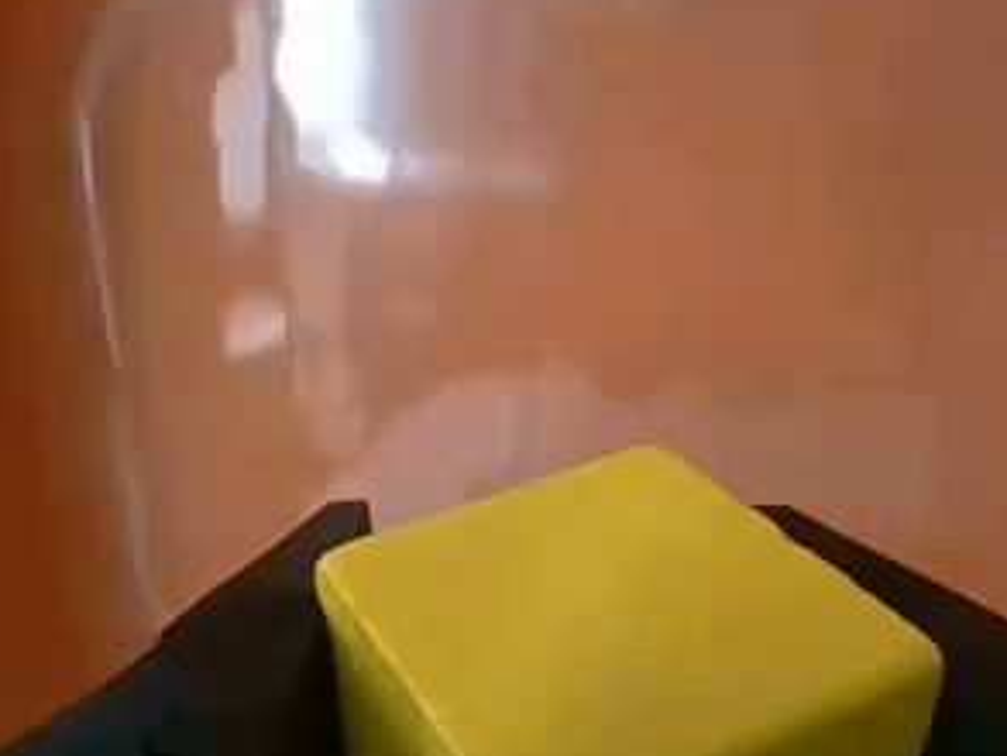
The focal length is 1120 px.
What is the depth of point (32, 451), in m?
0.189
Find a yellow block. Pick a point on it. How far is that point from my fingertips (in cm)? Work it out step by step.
Where the fingertips would meet: at (549, 558), depth ~ 11.0 cm
Yellow block: at (616, 709), depth ~ 6.5 cm
Forward = object depth - fingertip depth = 6.5 - 11.0 = -4.5 cm
Right of the fingertips ~ 0.0 cm
Down from the fingertips ~ 0.1 cm
Total distance = sqrt(forward**2 + right**2 + down**2) = sqrt((-4.5)**2 + 0.0**2 + 0.1**2) = 4.5 cm
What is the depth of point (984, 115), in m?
0.166
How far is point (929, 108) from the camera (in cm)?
16.7
